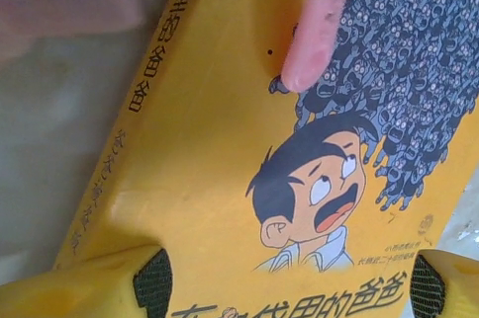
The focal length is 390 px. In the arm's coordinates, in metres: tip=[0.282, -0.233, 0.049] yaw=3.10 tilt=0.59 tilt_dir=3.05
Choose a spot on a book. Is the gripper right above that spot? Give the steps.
Book: at (291, 205)
Going straight down, the gripper lands at: (255, 226)
Error right in the image ≈ 0.012 m
Error up in the image ≈ 0.001 m
Image right, in the arm's axes = (cos(yaw), sin(yaw)) = (cos(3.10), sin(3.10)) = (-0.999, 0.042)
Image up, in the arm's axes = (-sin(yaw), cos(yaw)) = (-0.042, -0.999)
Move = error right × image right + error up × image up = 0.012 × (-0.999, 0.042) + 0.001 × (-0.042, -0.999) = (-0.012, 0.000) m
New position = tip + move = (0.282, -0.233) + (-0.012, 0.000) = (0.270, -0.233) m
Distance to move = √((-0.012)² + 0.000²) = 0.012 m
Lined up (within 0.02 m)? 0.012 < 0.02, so yes
